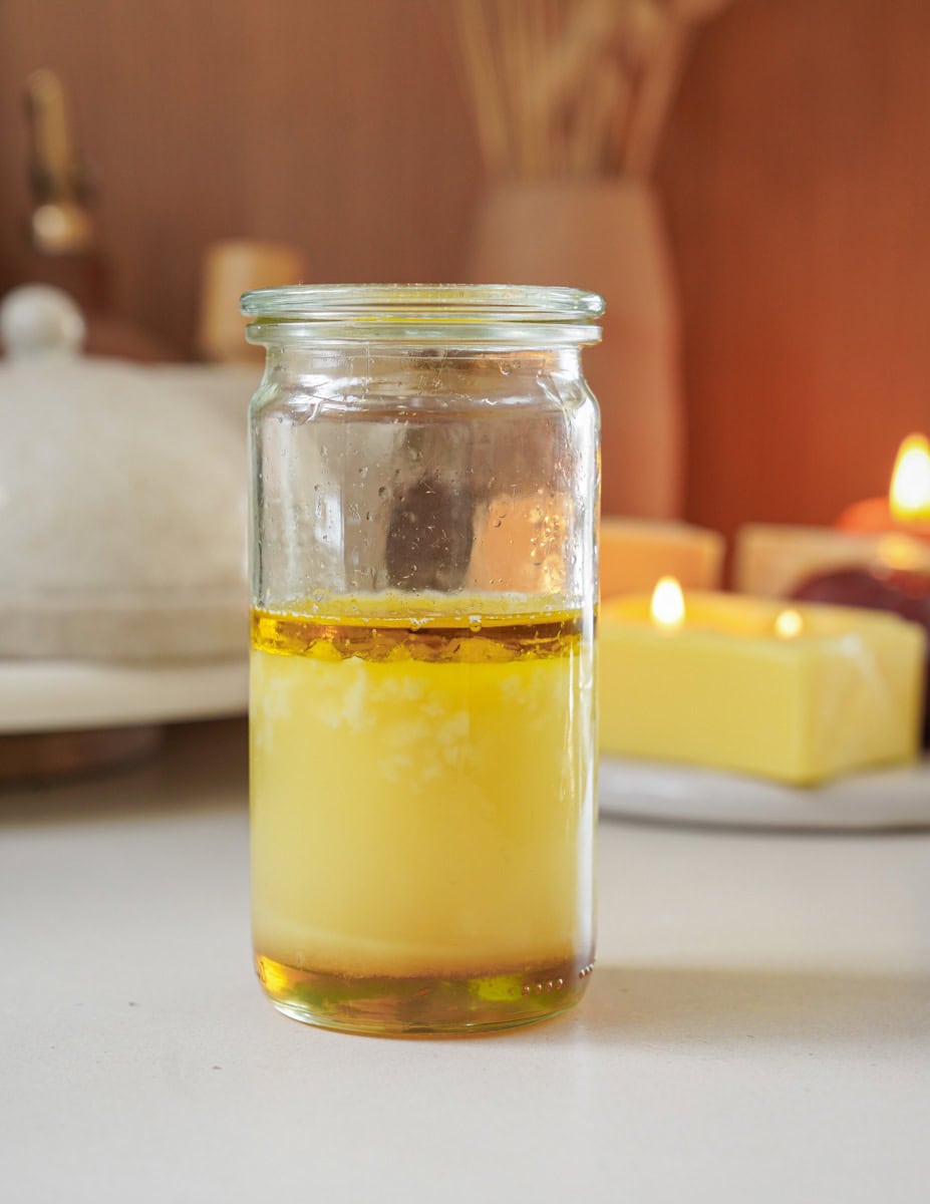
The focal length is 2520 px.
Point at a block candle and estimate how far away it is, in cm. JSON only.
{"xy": [657, 555], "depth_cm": 79.7}
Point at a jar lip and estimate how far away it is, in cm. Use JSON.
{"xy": [420, 302], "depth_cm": 44.4}
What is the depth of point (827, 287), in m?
0.94
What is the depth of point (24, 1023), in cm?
45.9
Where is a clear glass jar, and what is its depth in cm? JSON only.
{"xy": [423, 652], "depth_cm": 44.6}
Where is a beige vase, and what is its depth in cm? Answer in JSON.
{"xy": [633, 321], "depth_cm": 90.6}
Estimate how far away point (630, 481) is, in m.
0.91
